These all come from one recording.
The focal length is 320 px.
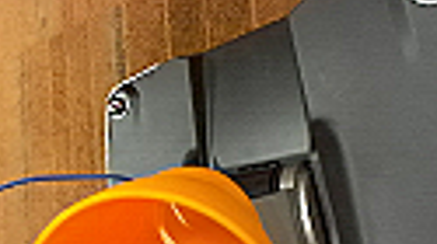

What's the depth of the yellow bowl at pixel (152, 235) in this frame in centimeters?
18.0
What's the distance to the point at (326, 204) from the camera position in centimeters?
36.4
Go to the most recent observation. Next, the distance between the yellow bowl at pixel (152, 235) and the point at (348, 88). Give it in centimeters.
33.0
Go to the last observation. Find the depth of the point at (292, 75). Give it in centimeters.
49.3
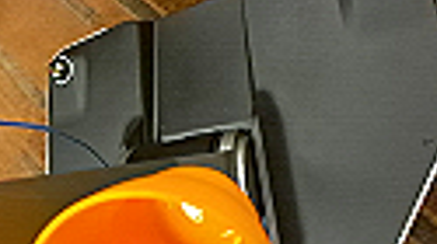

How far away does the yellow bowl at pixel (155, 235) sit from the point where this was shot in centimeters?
18.9
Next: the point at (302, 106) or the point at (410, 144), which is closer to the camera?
point at (410, 144)
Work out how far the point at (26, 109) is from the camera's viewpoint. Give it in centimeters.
103.6
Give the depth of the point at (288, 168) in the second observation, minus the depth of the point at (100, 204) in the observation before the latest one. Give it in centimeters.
25.3
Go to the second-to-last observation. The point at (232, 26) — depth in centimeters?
86.4
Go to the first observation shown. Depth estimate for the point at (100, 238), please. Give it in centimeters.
14.9
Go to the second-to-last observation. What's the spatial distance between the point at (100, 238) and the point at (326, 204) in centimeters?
28.4
